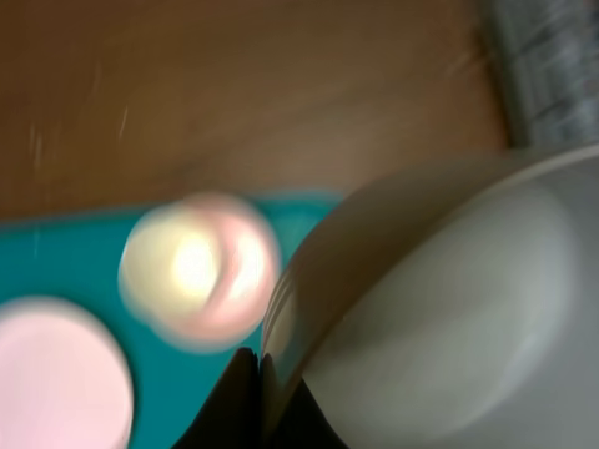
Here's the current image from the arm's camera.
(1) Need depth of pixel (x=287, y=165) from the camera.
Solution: 38.8 centimetres.
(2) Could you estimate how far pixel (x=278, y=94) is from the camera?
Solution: 39.2 centimetres.
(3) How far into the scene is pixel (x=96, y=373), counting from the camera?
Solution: 36.5 centimetres.
